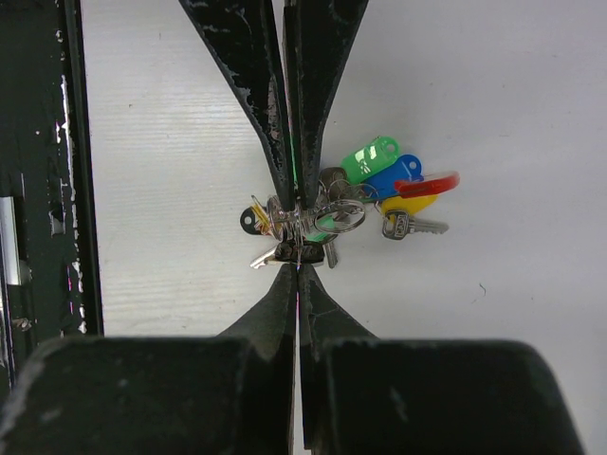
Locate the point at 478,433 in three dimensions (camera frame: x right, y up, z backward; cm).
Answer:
(1.4, -1.7, -3.0)

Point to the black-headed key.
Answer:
[305,250]

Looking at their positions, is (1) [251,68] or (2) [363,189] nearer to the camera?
(1) [251,68]

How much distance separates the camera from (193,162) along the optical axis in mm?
287

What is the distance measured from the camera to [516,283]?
0.968 ft

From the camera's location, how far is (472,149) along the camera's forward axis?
28.8 cm

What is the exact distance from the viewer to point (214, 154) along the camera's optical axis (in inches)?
11.28

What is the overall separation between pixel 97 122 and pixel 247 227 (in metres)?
0.142

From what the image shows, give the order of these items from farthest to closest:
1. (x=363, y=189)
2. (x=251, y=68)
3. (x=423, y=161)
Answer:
1. (x=423, y=161)
2. (x=363, y=189)
3. (x=251, y=68)

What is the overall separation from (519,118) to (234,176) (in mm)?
227

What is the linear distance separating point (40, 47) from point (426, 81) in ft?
0.973

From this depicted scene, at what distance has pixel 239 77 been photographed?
0.298 ft

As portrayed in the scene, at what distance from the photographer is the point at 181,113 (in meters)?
0.285

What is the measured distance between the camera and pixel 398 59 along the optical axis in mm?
284

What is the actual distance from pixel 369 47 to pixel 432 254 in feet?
0.551

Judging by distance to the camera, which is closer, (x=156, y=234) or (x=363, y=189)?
(x=363, y=189)

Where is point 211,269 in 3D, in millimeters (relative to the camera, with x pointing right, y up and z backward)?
(-72, -32, -292)

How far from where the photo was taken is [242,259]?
0.291m
